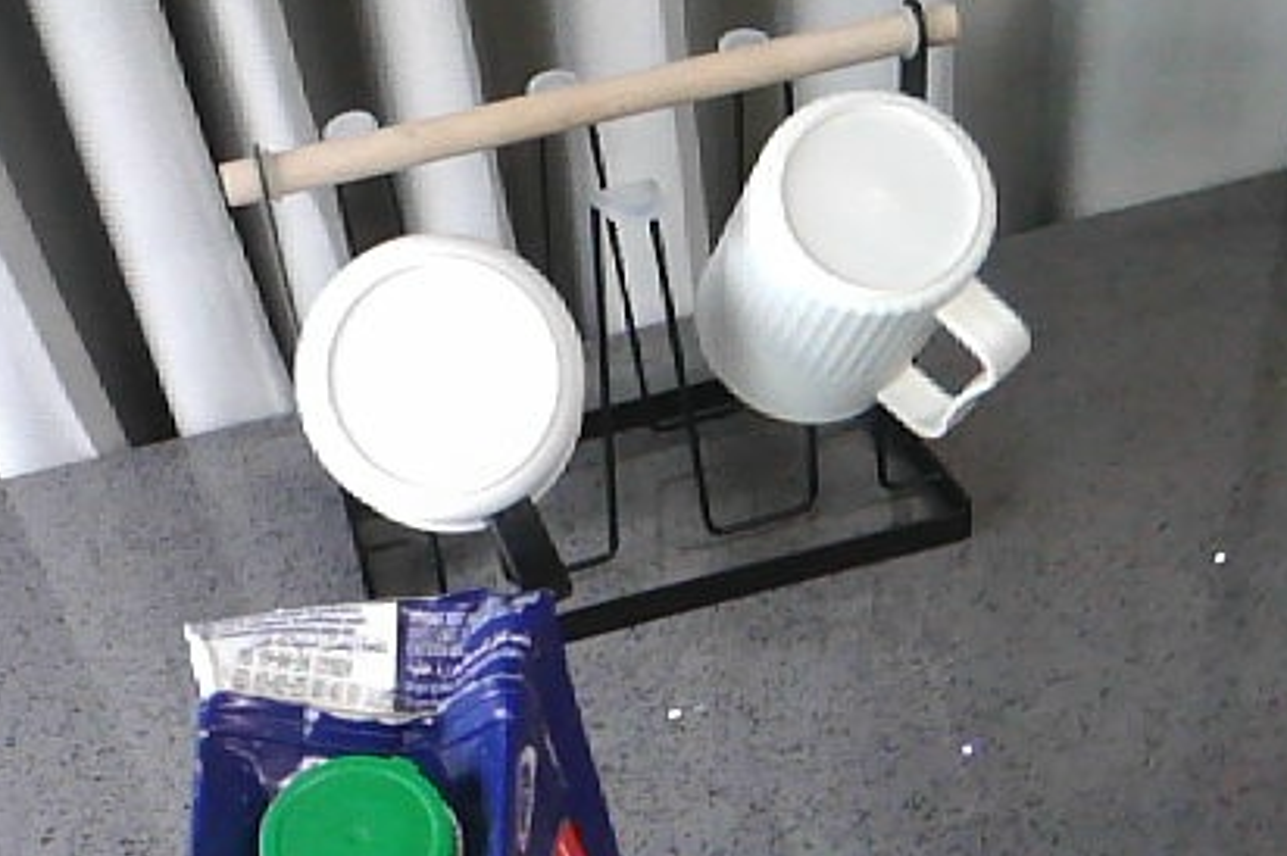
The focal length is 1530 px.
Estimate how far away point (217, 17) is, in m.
0.605
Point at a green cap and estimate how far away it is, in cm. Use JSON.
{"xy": [363, 841], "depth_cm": 24.3}
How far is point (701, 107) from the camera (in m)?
0.679
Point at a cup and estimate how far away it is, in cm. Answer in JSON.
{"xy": [857, 242], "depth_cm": 47.2}
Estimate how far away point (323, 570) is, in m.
0.621
